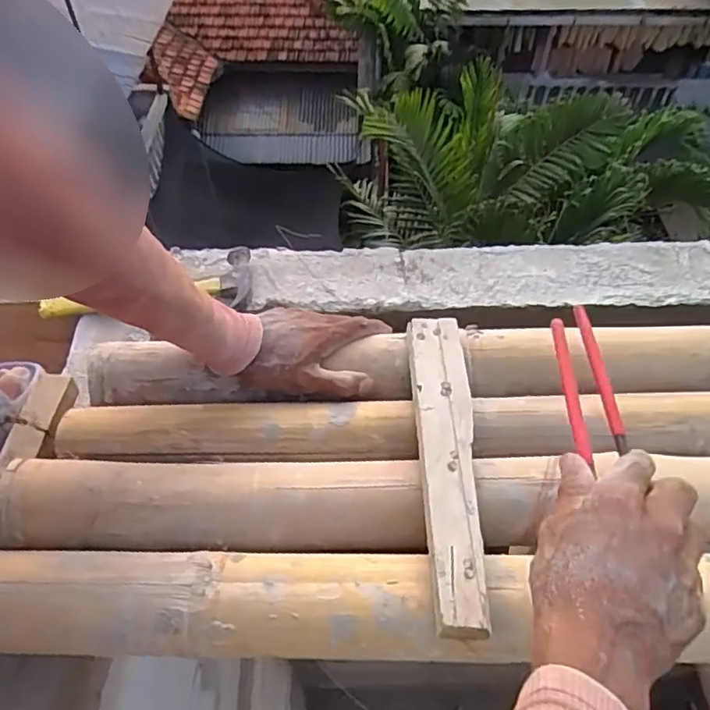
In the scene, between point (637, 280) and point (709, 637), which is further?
point (637, 280)

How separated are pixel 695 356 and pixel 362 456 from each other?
0.322 meters

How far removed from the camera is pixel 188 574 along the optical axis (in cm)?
42.4

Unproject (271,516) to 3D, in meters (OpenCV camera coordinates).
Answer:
(-0.066, 0.127, 0.466)

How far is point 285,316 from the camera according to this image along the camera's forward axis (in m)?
0.555

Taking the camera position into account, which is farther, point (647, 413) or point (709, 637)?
point (647, 413)

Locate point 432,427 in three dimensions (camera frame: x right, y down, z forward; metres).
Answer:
(0.061, 0.057, 0.467)

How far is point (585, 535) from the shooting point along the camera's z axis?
1.016ft

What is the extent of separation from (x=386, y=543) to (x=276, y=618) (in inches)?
3.98

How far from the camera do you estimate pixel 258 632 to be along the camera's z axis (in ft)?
1.347

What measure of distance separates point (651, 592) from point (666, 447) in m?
0.252

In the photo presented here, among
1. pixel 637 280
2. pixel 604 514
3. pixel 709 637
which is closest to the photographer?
pixel 604 514

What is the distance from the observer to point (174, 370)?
0.557m

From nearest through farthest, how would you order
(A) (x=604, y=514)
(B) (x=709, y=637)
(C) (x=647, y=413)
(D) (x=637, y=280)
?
(A) (x=604, y=514) < (B) (x=709, y=637) < (C) (x=647, y=413) < (D) (x=637, y=280)

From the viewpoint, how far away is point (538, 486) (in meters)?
0.464

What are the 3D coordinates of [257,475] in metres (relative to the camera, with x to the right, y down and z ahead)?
(-0.079, 0.098, 0.479)

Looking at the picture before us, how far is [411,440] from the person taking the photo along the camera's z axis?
50.7cm

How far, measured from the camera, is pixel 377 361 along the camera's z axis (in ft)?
1.806

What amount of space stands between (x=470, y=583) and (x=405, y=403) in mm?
181

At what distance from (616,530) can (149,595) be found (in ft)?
1.024

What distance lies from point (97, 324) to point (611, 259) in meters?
0.702

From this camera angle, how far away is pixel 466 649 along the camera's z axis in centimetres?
40.3

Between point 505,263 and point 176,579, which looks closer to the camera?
point 176,579
